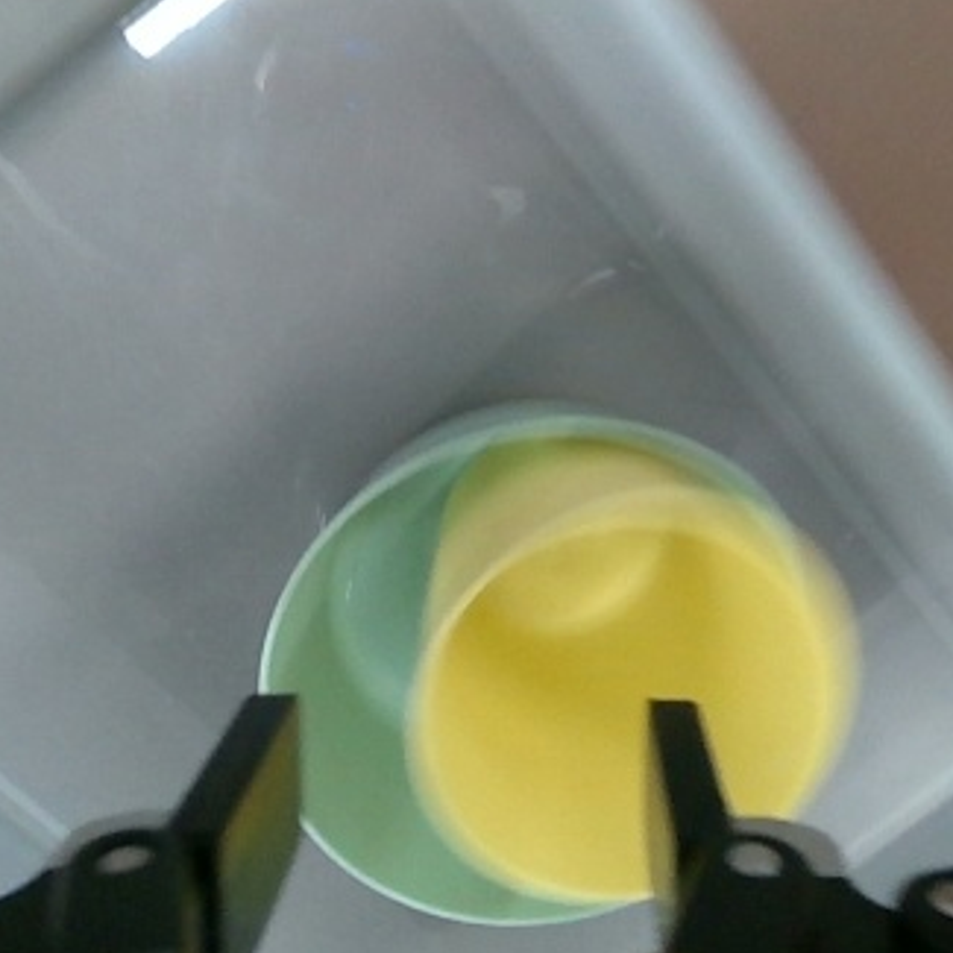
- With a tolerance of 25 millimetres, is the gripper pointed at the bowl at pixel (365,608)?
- no
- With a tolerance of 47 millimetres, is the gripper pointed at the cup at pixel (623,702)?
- yes
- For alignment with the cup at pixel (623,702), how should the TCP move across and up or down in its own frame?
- Right: 2.7 centimetres and down: 2.2 centimetres.
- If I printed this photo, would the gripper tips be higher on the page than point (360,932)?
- Yes.
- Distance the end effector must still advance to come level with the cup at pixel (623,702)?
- About 6.9 centimetres.
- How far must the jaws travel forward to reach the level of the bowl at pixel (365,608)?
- Roughly 10.8 centimetres.
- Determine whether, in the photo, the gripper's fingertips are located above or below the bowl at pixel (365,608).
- Below.
